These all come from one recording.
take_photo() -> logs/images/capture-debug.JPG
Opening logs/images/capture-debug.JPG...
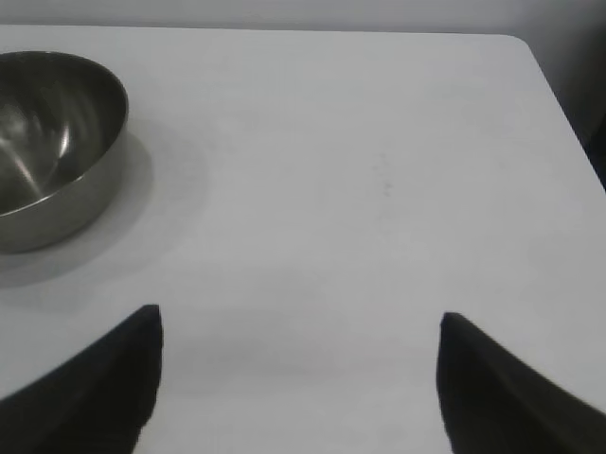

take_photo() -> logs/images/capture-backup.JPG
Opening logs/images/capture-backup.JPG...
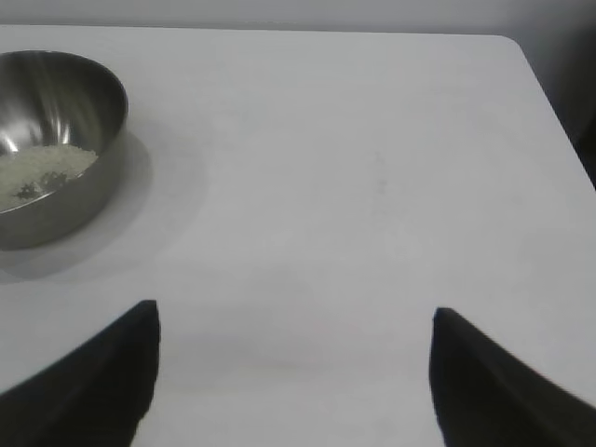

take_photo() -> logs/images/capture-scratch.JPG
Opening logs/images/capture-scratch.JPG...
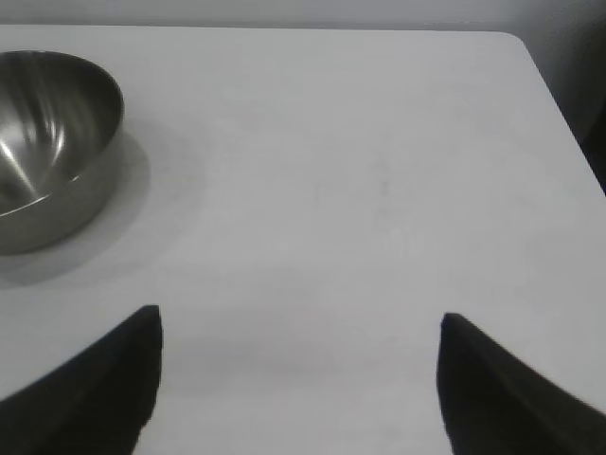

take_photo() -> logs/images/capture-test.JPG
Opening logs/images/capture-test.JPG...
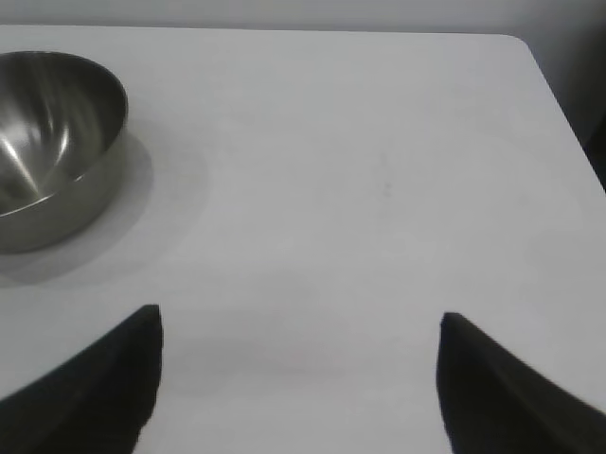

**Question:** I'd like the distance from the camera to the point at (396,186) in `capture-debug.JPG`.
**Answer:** Roughly 48.9cm.

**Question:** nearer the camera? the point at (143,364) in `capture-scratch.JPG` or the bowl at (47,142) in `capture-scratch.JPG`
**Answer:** The point at (143,364) in `capture-scratch.JPG` is closer to the camera.

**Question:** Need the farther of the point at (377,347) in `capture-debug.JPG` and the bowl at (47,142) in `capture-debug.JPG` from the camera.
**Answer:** The bowl at (47,142) in `capture-debug.JPG` lies farther out.

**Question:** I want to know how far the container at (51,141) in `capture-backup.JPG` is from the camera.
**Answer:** The container at (51,141) in `capture-backup.JPG` sits about 49.7cm away.

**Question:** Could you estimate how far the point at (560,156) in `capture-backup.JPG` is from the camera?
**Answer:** Close to 52.1cm.

